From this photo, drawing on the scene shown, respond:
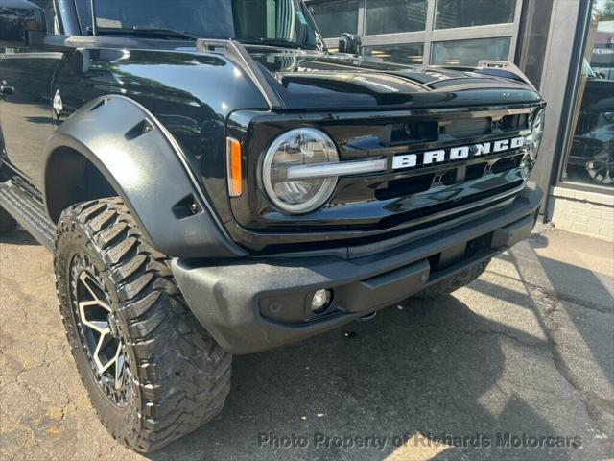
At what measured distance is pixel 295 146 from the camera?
1572mm

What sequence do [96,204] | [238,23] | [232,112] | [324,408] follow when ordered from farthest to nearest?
1. [238,23]
2. [324,408]
3. [96,204]
4. [232,112]

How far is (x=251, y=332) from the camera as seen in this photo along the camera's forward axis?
1.60 metres

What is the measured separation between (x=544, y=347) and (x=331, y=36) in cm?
575

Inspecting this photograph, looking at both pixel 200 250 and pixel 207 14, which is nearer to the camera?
pixel 200 250

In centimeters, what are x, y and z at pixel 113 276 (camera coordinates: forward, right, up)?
(177, -68, -16)

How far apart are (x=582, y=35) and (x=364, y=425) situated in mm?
4542

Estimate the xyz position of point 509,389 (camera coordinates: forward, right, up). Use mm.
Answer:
(2539, 1024, -801)

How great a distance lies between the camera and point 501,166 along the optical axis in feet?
7.93

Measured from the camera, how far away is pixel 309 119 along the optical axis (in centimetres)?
157

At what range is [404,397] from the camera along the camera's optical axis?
8.06 ft

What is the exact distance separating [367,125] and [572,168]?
14.6 feet

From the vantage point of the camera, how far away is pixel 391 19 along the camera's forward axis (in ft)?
21.1

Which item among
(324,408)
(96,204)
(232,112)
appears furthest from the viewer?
(324,408)

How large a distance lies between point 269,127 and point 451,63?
5.10 meters

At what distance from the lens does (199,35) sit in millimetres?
2639

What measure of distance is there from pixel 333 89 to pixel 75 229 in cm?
113

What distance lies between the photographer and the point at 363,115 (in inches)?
65.7

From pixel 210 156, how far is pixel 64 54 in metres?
1.27

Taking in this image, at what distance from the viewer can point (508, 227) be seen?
2350 mm

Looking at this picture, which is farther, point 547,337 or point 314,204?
point 547,337

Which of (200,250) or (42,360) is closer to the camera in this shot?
(200,250)

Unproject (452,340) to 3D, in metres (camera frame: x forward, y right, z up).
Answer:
(2.97, 0.86, -0.65)
